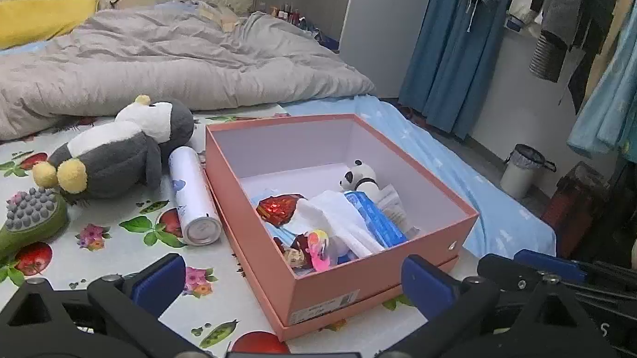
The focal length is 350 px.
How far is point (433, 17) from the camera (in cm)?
221.9
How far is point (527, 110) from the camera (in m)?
1.939
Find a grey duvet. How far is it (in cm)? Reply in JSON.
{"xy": [166, 63], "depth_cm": 81.9}
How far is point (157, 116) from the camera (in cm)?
59.2
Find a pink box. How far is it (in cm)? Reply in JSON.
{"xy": [388, 285], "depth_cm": 43.6}
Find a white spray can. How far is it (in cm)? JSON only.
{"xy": [196, 202], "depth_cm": 50.6}
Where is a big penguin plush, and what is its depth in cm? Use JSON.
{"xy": [119, 151], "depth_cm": 48.5}
